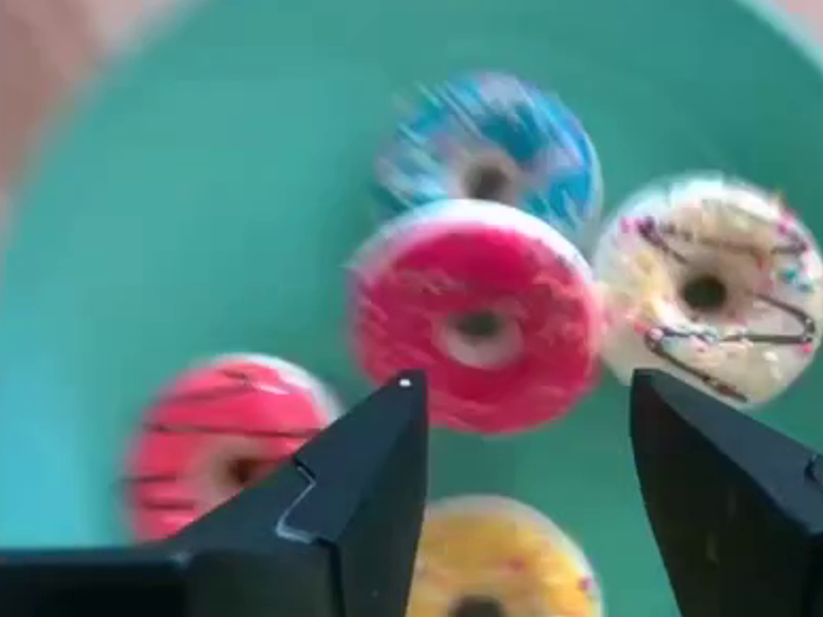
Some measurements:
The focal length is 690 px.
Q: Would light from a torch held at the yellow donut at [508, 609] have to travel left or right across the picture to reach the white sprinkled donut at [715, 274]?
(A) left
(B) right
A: (B)
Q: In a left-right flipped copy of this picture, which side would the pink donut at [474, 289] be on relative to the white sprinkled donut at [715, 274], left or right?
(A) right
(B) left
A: (A)
